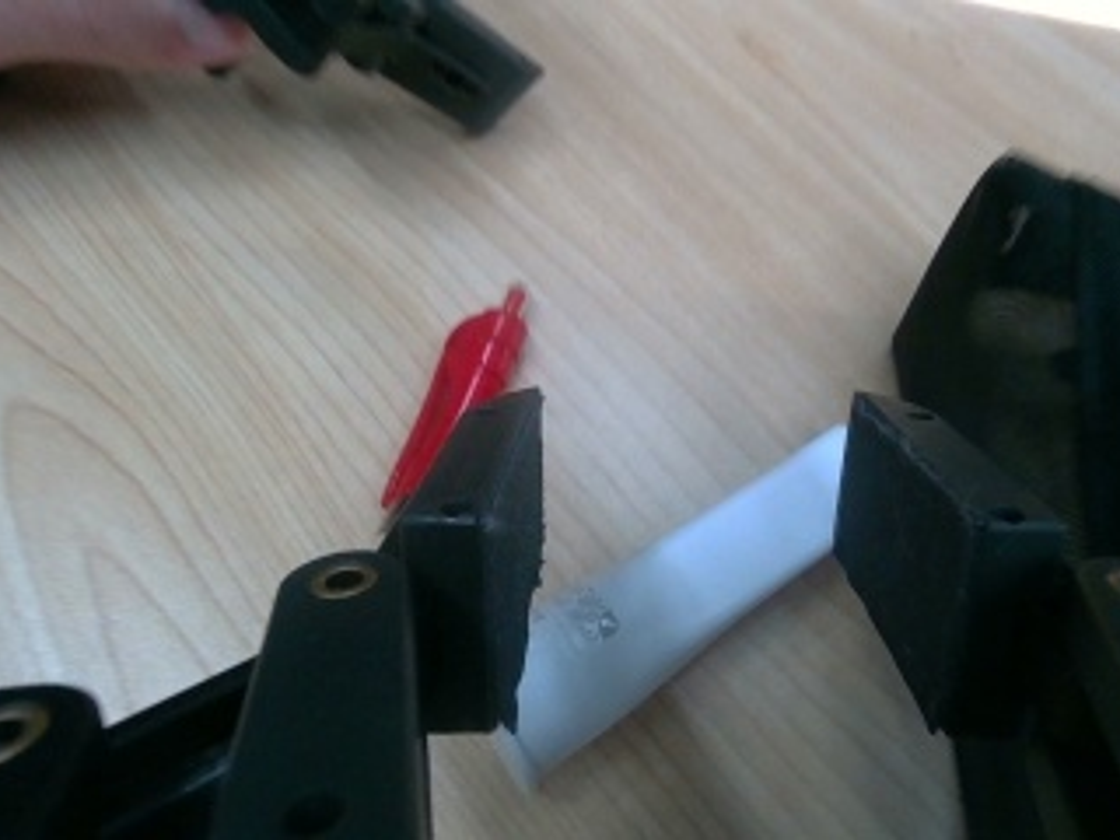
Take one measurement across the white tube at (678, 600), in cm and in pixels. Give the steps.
Real size ≈ 2.0 cm
Opposite edges: (643, 553), (710, 643)
Size in pixels = √((710 − 643)² + (643 − 553)²) = 112 px
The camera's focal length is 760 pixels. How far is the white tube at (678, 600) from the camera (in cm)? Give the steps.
Distance = focal length × real size / size in pixels = 760 × 2.0 / 112 = 13.6 cm
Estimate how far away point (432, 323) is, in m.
0.178
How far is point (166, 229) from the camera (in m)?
0.182
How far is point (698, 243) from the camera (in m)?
0.200
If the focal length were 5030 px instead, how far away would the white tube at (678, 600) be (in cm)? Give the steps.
Distance = focal length × real size / size in pixels = 5030 × 2.0 / 112 = 89.8 cm
